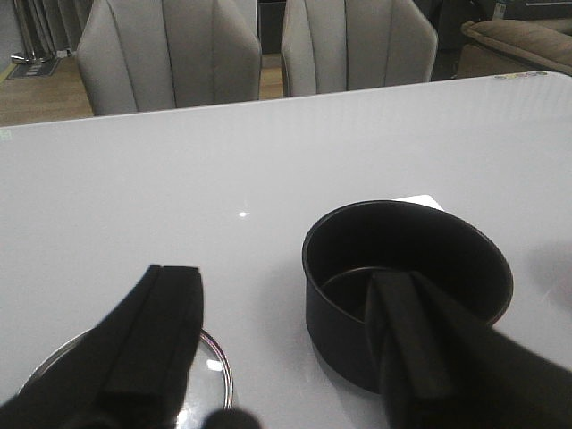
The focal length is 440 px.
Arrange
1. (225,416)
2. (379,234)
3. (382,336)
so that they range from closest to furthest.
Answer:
(225,416)
(382,336)
(379,234)

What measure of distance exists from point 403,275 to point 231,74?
1210 millimetres

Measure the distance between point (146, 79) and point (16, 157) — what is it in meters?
0.61

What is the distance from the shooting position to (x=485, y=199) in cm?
58.7

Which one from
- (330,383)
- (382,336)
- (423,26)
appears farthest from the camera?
(423,26)

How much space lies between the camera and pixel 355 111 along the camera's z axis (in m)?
0.84

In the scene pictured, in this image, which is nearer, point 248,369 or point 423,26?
point 248,369

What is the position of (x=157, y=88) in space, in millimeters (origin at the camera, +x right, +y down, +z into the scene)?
(-372, -305, 1270)

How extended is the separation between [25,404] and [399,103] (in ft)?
2.83

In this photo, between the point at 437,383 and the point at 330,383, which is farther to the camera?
the point at 330,383

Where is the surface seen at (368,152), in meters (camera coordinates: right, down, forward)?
(0.131, -0.068, 0.702)

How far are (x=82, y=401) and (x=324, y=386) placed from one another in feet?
1.08

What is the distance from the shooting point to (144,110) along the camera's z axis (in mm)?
1274

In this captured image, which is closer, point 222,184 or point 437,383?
point 437,383

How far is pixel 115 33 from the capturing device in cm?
116.5

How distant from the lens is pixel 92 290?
46.1cm

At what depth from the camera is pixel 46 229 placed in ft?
1.80

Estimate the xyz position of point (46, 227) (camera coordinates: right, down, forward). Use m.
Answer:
(-0.299, 0.041, 0.551)

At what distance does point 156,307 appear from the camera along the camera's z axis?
0.09 metres

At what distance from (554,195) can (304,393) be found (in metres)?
0.45

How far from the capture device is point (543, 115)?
0.81m

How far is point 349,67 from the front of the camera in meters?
1.37

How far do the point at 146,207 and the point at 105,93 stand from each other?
701 mm
